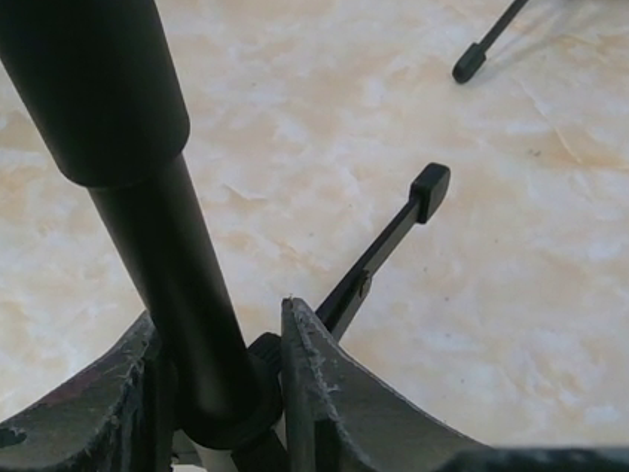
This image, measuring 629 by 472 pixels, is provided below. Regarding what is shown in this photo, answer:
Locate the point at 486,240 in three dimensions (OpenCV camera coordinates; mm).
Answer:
(84, 2, 326)

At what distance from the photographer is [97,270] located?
12.50 inches

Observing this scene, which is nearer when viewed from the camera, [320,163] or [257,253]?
[257,253]

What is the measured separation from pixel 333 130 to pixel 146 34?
0.970 feet

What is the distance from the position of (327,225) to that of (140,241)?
9.46 inches

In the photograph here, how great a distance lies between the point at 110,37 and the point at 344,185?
0.904ft

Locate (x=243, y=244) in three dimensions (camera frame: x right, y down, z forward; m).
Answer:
(-0.037, 0.004, 0.326)

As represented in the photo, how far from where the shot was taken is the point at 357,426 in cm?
8.1

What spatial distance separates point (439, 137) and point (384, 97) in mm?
43

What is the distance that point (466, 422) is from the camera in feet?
0.905

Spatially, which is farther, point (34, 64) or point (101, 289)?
point (101, 289)

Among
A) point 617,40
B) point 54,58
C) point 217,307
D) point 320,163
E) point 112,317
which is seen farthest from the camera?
point 617,40

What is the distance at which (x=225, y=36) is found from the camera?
418 millimetres

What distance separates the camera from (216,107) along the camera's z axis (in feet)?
1.248

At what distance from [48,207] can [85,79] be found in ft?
0.956

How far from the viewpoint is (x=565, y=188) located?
0.344 metres

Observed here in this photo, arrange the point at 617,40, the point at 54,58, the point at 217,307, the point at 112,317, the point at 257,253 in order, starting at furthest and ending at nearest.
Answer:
the point at 617,40, the point at 257,253, the point at 112,317, the point at 217,307, the point at 54,58

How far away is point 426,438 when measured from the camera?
2.98 inches

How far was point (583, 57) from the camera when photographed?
1.312ft

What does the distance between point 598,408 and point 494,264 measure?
0.077 metres

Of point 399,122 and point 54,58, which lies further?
point 399,122

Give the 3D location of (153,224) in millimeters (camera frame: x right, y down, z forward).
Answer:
(-24, -2, 93)

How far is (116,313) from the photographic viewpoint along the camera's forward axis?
0.304m
